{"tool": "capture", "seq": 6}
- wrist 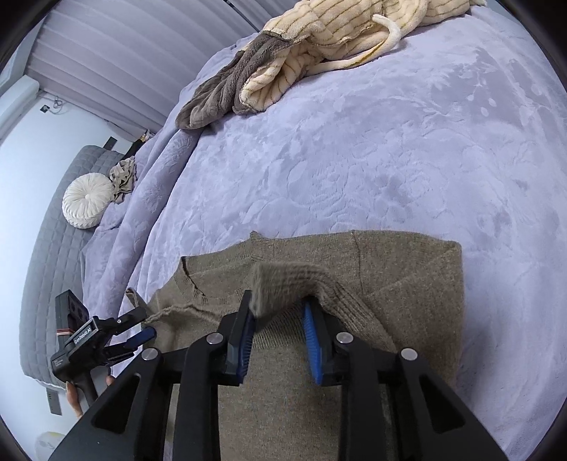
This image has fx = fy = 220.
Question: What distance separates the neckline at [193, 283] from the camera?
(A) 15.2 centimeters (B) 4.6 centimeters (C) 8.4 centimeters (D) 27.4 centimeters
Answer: D

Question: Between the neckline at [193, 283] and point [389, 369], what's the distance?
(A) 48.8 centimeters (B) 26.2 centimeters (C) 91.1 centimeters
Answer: B

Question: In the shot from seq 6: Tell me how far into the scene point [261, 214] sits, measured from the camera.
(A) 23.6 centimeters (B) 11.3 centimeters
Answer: A

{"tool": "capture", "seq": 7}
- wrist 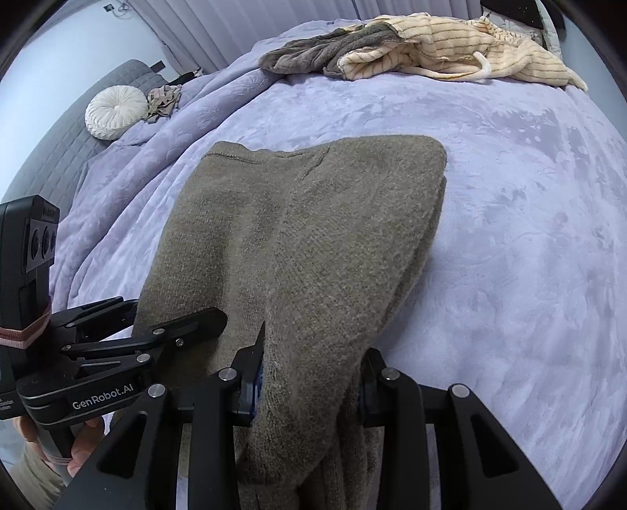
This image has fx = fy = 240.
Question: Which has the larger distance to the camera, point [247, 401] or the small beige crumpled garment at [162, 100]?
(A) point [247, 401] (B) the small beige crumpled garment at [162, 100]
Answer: B

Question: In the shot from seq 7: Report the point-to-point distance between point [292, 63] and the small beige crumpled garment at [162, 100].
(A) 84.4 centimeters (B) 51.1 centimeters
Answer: A

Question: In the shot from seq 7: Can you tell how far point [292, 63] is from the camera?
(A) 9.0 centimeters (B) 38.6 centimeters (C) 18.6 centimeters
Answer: B

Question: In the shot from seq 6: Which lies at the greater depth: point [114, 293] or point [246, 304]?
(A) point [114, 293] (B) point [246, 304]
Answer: A

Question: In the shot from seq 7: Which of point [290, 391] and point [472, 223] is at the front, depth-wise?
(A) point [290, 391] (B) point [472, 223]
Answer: A

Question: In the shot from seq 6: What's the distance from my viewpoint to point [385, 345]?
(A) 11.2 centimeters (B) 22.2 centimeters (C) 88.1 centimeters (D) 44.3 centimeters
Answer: A

